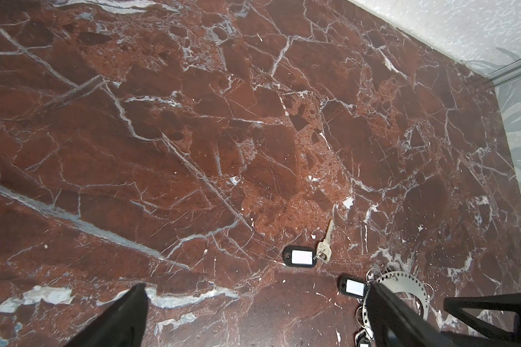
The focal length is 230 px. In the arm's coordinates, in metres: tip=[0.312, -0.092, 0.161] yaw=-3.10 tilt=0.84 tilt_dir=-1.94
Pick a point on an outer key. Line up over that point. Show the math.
Outer key: at (324, 253)
Spot straight below the gripper: (195, 265)
Offset right in the picture ≈ 0.161 m
Offset up in the picture ≈ 0.007 m
Picture right, in the arm's axes = (cos(yaw), sin(yaw)) = (cos(-3.10), sin(-3.10)) = (-0.999, -0.042)
Picture up, in the arm's axes = (-sin(yaw), cos(yaw)) = (0.042, -0.999)
Move = offset right × picture right + offset up × picture up = 0.161 × (-0.999, -0.042) + 0.007 × (0.042, -0.999) = (-0.161, -0.014) m
Goal = tip + move = (0.312, -0.092) + (-0.161, -0.014) = (0.151, -0.106) m
Length of the move = √((-0.161)² + (-0.014)²) = 0.162 m
Lined up before the move (within 0.02 m)? 0.162 ≥ 0.02, so no
